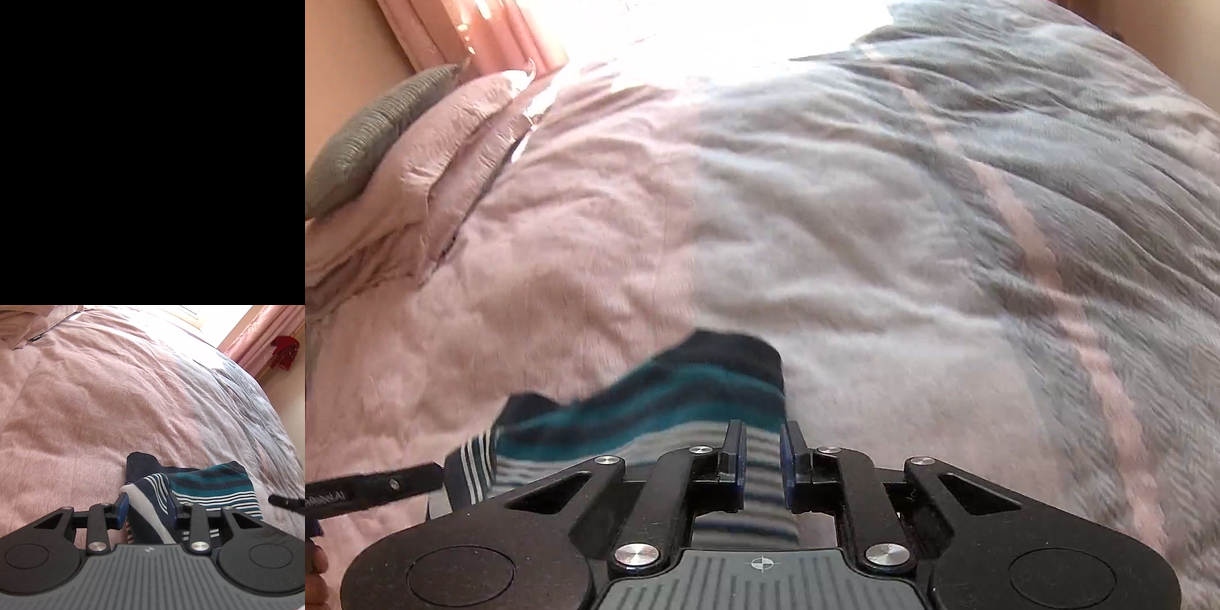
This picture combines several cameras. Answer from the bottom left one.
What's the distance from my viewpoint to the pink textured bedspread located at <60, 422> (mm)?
240 mm
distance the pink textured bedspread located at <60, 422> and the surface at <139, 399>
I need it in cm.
16.1 cm
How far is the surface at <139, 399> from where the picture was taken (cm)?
33.1 cm
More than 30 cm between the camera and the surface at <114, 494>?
no
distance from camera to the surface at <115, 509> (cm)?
10.2 cm
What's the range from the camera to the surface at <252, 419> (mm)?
644 mm
